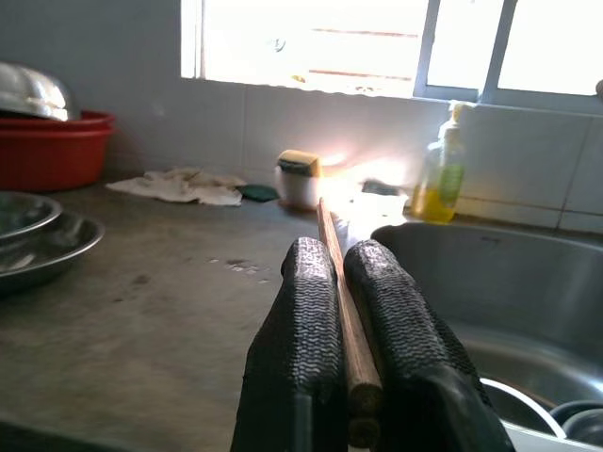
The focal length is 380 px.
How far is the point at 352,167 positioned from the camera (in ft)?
2.262

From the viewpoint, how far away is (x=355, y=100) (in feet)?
2.196

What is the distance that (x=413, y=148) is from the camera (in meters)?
0.662

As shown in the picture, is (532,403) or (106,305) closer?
(106,305)

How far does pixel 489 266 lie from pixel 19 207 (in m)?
0.627

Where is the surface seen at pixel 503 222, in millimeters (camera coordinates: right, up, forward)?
(342, -2, 646)

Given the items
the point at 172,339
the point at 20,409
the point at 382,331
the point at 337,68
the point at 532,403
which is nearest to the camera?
the point at 382,331

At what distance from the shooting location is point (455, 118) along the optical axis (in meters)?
0.581

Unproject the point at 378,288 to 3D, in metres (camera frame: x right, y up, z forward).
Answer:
(0.014, -0.013, 0.072)

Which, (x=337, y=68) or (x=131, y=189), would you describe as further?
(x=337, y=68)

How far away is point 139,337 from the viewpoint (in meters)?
0.250

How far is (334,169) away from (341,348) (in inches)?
25.52

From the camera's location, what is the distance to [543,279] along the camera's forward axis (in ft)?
1.976

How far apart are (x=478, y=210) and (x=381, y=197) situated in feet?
0.586

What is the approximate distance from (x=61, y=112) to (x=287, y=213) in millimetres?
368

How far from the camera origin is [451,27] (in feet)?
2.246

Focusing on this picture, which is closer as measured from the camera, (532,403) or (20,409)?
(20,409)

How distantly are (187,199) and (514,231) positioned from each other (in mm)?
522

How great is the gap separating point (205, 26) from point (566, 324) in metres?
0.833

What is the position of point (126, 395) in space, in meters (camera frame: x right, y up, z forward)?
(-0.092, -0.091, 0.200)

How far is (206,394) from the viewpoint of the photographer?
0.206 m

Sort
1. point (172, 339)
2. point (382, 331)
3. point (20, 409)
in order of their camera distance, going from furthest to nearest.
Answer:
point (172, 339)
point (20, 409)
point (382, 331)

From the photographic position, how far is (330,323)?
0.208 ft
